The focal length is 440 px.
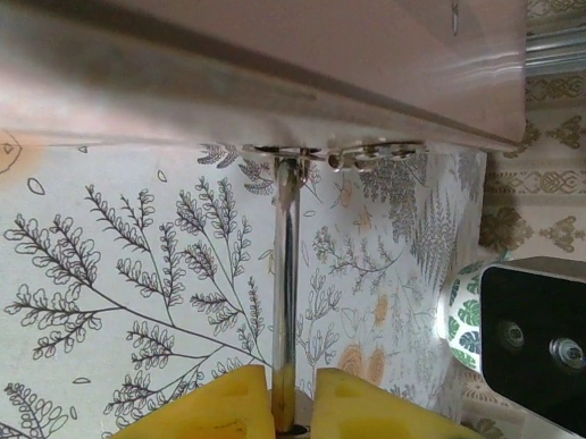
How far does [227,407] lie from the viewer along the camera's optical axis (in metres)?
0.074

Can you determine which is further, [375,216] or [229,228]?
[375,216]

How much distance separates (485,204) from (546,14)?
26.0 cm

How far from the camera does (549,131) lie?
61.8 centimetres

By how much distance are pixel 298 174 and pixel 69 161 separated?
0.198 feet

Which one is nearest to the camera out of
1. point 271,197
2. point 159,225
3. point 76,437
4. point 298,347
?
point 76,437

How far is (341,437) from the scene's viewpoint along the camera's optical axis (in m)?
0.067

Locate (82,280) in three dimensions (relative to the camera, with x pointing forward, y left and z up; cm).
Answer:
(11.2, 5.4, -1.6)

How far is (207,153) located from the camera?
0.149m

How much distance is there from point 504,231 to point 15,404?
0.624m

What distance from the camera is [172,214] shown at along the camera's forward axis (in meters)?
0.137

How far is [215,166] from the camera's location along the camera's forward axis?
0.500ft

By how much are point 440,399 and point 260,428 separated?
424 mm

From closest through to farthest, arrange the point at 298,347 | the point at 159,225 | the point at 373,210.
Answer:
the point at 159,225 < the point at 298,347 < the point at 373,210

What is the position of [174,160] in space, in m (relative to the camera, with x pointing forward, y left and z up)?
(0.137, 0.037, 0.018)

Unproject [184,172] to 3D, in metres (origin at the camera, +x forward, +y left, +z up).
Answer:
(0.140, 0.034, 0.015)

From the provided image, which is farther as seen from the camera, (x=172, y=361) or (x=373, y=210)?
(x=373, y=210)

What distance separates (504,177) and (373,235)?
443mm

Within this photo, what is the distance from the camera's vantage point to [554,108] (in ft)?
2.039

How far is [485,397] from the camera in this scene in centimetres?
56.6

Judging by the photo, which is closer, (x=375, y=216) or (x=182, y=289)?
(x=182, y=289)

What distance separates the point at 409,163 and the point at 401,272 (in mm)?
79

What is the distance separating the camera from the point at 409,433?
2.63 inches
